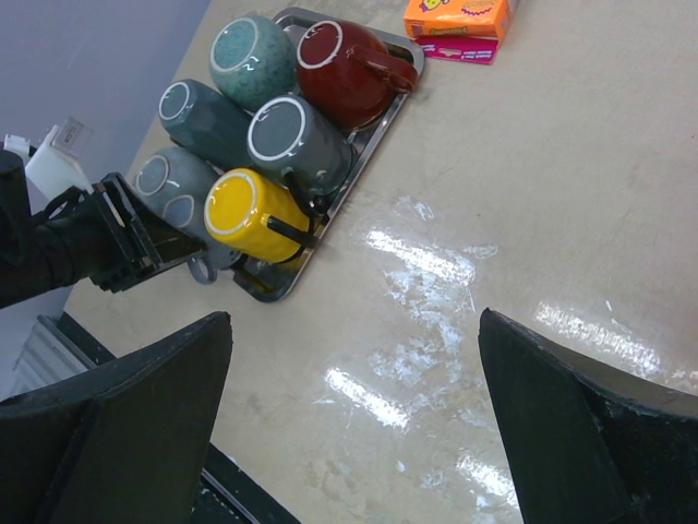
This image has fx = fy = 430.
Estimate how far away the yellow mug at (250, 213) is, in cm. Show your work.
True size ~ 12.8 cm
Edge pixels: (209, 192), (314, 245)
Apparent size = sqrt((314 - 209)**2 + (245 - 192)**2) = 118 px
Distance from the camera = focal length * true size / apparent size = 430 * 12.8 / 118 = 46.6 cm
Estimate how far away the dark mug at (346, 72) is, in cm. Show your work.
True size ~ 11.6 cm
Edge pixels: (303, 36), (387, 106)
Apparent size = sqrt((387 - 303)**2 + (106 - 36)**2) = 109 px
Distance from the camera = focal length * true size / apparent size = 430 * 11.6 / 109 = 45.8 cm
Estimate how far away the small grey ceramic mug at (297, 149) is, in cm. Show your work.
True size ~ 11.8 cm
Edge pixels: (258, 111), (338, 188)
Apparent size = sqrt((338 - 258)**2 + (188 - 111)**2) = 111 px
Distance from the camera = focal length * true size / apparent size = 430 * 11.8 / 111 = 45.7 cm
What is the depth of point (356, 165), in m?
0.485
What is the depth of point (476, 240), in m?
0.421
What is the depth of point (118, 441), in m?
0.080
